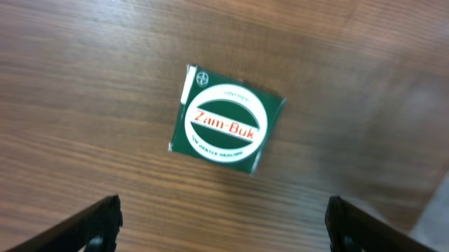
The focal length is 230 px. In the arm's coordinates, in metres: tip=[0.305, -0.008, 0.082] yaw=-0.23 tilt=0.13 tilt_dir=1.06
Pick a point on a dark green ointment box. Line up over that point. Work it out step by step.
Dark green ointment box: at (229, 111)
Where the gripper would land: (220, 142)
Offset right in the image ≈ 0.006 m
Offset up in the image ≈ 0.023 m
Image right, in the arm's axes = (cos(yaw), sin(yaw)) = (cos(-0.23), sin(-0.23)) = (0.974, -0.228)
Image up, in the arm's axes = (-sin(yaw), cos(yaw)) = (0.228, 0.974)
Move = offset right × image right + offset up × image up = 0.006 × (0.974, -0.228) + 0.023 × (0.228, 0.974) = (0.011, 0.021) m
Goal = tip + move = (0.305, -0.008) + (0.011, 0.021) = (0.316, 0.013) m
Length of the move = √(0.011² + 0.021²) = 0.024 m
Lined up before moving (within 0.02 m)? 0.024 ≥ 0.02, so no
